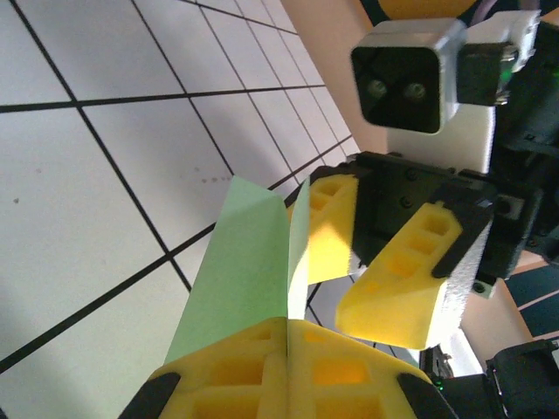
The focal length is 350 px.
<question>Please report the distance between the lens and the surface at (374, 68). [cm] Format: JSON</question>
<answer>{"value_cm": 15.1}</answer>
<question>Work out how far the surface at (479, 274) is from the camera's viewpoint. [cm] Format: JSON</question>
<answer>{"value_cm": 17.5}</answer>
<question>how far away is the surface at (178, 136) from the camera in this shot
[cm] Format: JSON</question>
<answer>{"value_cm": 25.0}</answer>
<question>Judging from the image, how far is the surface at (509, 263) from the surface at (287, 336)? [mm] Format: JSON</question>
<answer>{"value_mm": 135}</answer>
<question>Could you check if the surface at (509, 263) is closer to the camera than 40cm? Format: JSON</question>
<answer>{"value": true}</answer>
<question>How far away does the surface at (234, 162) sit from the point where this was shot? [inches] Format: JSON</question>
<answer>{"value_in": 11.6}</answer>
